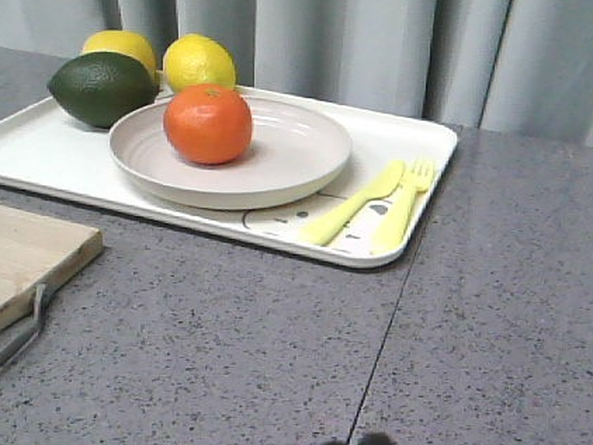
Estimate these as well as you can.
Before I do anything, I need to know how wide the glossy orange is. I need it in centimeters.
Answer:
about 7.1 cm
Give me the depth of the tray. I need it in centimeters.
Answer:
about 59.0 cm
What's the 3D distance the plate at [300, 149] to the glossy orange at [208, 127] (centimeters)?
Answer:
about 10.5 cm
